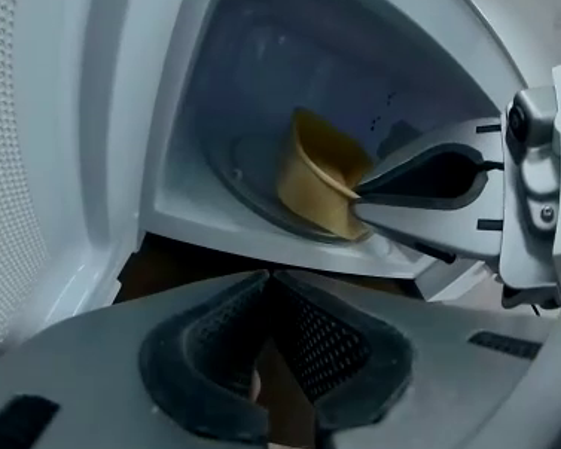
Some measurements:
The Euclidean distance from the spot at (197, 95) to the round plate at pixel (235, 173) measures 14.6 cm.
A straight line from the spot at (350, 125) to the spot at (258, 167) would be 20.4 cm long.
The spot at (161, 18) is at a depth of 5.0 cm.
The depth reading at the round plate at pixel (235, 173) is 21.5 cm.
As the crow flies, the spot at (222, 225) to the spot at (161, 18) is 14.4 cm.
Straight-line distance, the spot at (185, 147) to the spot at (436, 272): 32.4 cm.
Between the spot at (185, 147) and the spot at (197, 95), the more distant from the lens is the spot at (197, 95).
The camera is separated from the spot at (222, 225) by 17.5 cm.
